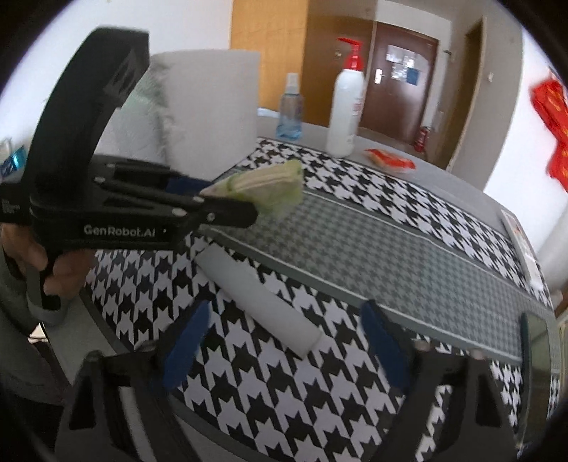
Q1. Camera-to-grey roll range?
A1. roughly 14.1cm

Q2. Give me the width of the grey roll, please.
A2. roughly 2.1cm

